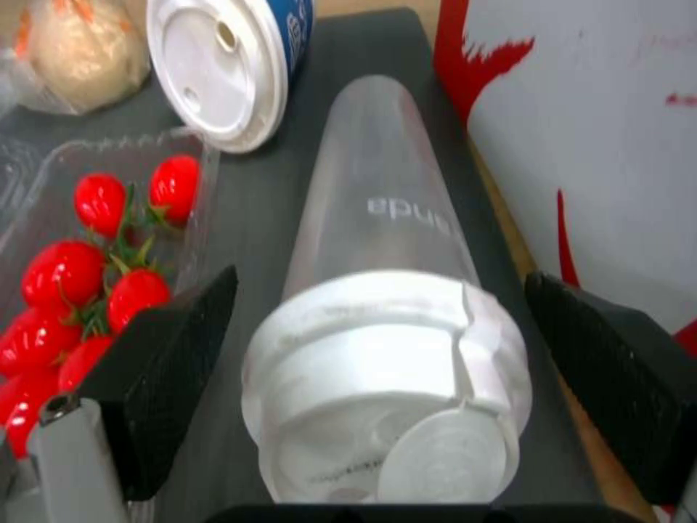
- What is the distance between the white lid @ [370, 363] and the spot at [339, 256], measured point to point? Tell me briefly.
- Just about 3 cm.
- How far away does the spot at [526, 475] sit from the point where this was shot? Tell me briefly.
- I'd estimate 15 cm.
- Estimate how far from the lens the spot at [327, 67] is. Tell me briefly.
- It's 31 cm away.
